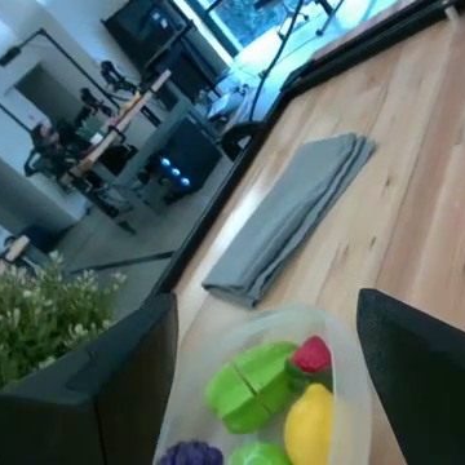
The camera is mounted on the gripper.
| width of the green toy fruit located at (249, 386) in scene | 6 cm |
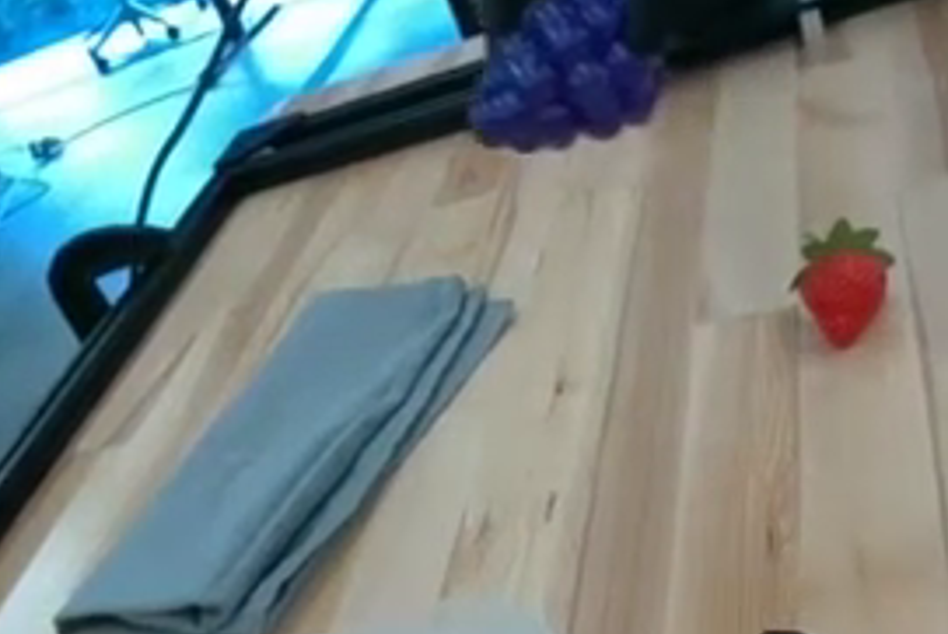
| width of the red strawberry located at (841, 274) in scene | 4 cm |
